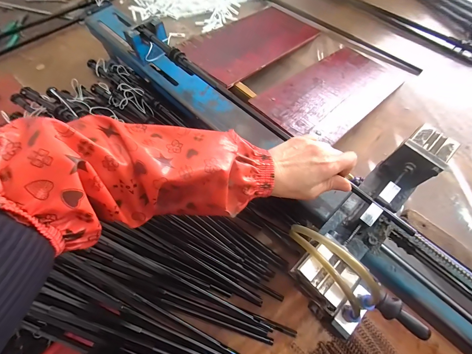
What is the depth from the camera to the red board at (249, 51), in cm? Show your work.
Opposite edges: (178, 47), (319, 30)
True size across the view ≈ 33.7 cm
Size in the image = sqrt((319 - 178)^2 + (47 - 30)^2) = 142 px
Focal length ≈ 240 px
Depth = focal length * true size / size in the image = 240 * 33.7 / 142 = 57.0 cm
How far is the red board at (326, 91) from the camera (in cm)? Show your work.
Opposite edges: (249, 102), (403, 81)
True size across the view ≈ 32.1 cm
Size in the image = sqrt((403 - 249)^2 + (102 - 81)^2) = 155 px
Depth = focal length * true size / size in the image = 240 * 32.1 / 155 = 49.7 cm
